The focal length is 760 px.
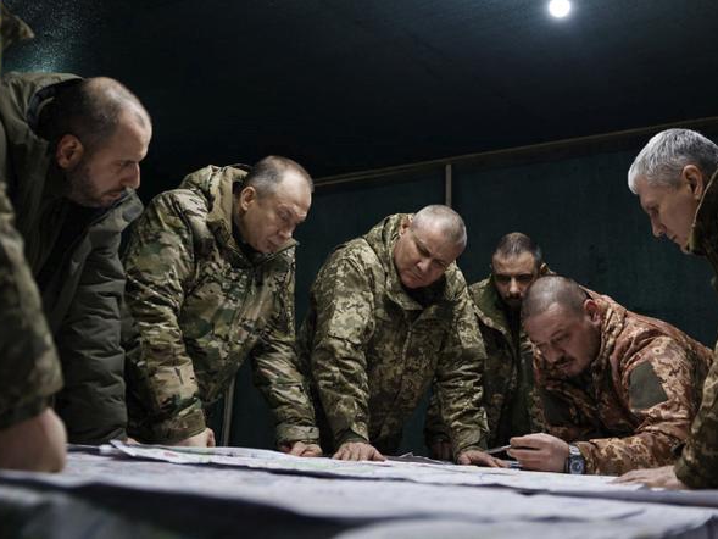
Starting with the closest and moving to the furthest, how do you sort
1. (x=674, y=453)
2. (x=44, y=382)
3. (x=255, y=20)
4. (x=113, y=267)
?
(x=44, y=382) → (x=674, y=453) → (x=113, y=267) → (x=255, y=20)

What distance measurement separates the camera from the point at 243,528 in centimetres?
55

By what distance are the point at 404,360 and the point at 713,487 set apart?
1.82 meters

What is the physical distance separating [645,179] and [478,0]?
1.15m

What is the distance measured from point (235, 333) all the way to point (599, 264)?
2.39 metres

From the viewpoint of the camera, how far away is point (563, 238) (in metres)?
4.30

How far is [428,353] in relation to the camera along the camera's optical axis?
10.3 feet

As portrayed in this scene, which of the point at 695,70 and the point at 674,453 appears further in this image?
the point at 695,70

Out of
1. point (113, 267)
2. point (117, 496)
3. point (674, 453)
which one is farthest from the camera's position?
point (113, 267)

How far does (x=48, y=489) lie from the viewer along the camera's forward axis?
62 cm

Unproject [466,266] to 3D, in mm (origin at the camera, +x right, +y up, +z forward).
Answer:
(647, 18, 4570)

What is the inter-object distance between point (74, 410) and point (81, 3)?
71.2 inches

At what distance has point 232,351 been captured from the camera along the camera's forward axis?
2.58m

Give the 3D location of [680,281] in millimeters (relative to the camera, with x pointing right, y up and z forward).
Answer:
(1691, -61, 3968)

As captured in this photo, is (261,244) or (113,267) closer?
(113,267)

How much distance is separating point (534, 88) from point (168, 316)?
7.04 ft

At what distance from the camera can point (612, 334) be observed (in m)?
2.49

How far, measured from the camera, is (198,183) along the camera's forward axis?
2631mm

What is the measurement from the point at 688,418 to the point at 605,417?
469mm

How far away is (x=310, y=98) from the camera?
147 inches

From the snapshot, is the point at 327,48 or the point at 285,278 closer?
the point at 285,278

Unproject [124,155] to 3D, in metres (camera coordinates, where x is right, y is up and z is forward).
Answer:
(-0.59, 0.29, 1.92)

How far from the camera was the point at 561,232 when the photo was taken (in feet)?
14.1
